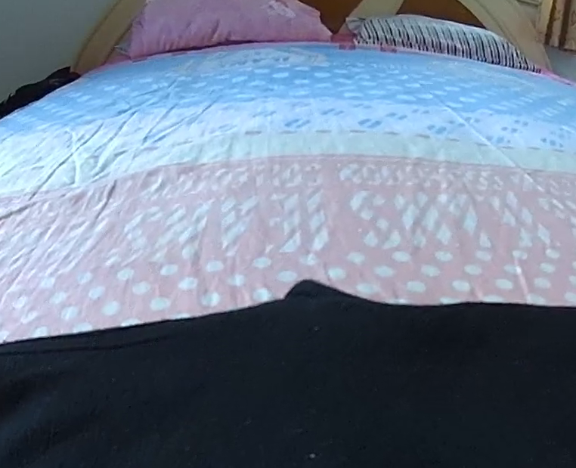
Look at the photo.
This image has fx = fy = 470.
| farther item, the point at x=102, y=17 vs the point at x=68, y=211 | point at x=102, y=17 |
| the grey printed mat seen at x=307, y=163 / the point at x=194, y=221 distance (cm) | Not in view |
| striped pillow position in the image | x=441, y=38 |
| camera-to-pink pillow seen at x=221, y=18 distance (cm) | 128.3 |
